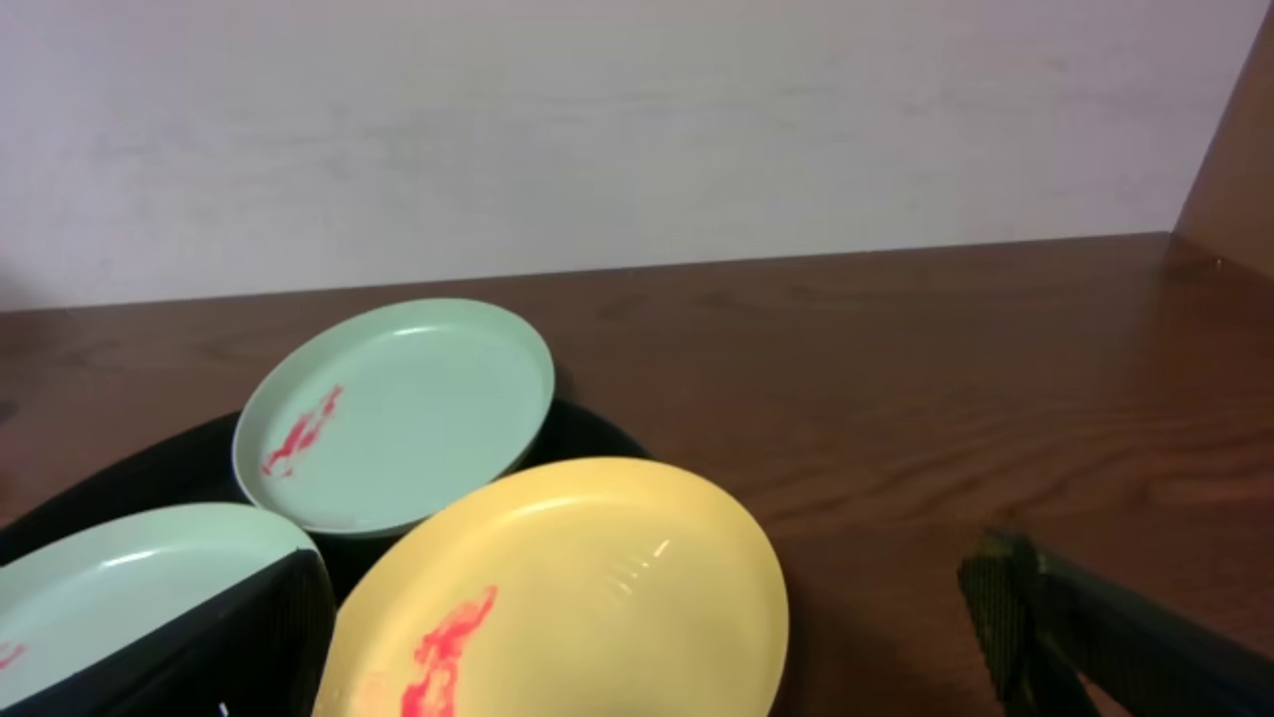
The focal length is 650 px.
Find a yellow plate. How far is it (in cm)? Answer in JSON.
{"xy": [580, 580], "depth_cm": 28.3}
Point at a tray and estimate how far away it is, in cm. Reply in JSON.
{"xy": [126, 478], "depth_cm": 35.7}
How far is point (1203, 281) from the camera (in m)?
0.513
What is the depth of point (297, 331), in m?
0.535
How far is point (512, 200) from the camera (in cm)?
57.0
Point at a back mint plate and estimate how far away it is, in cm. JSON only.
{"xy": [401, 407], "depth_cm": 39.4}
